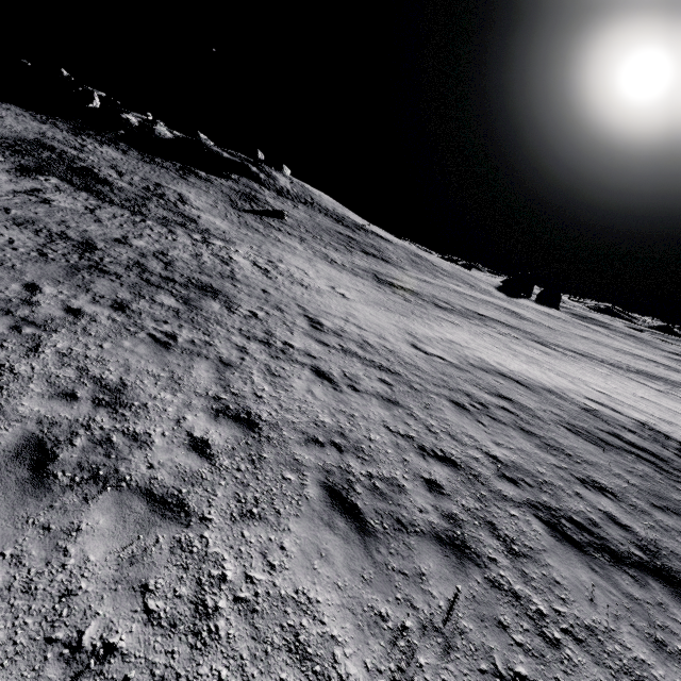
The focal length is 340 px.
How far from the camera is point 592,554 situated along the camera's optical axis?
581 cm

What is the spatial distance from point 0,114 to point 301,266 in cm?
3941

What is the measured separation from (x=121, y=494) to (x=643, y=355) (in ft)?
186

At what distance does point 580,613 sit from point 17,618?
6404 mm

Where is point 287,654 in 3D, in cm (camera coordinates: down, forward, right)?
(297, 322, -50)

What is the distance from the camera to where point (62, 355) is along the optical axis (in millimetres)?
6441

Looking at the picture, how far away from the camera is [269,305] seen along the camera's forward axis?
1377 centimetres

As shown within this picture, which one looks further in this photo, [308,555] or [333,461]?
[333,461]

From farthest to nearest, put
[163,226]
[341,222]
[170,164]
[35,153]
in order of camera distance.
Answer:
1. [341,222]
2. [170,164]
3. [35,153]
4. [163,226]

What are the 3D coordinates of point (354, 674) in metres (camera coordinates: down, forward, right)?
(3.19, 3.25, 0.14)

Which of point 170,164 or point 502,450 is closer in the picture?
point 502,450

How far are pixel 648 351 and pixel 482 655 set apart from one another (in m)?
70.0

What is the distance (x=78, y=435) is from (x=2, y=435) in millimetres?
801

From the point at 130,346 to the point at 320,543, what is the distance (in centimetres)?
594

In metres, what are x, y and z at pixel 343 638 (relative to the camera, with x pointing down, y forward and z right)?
(3.06, 3.49, 0.03)

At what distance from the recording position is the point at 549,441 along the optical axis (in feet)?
31.2

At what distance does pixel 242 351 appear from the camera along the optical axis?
9.00 metres

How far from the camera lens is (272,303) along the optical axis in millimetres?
14203

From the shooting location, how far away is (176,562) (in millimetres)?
3648

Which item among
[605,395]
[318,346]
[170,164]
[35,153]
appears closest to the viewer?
[318,346]

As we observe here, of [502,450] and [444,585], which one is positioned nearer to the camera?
[444,585]

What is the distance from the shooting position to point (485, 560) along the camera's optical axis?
4.99 meters

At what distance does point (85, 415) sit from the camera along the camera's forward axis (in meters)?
5.20
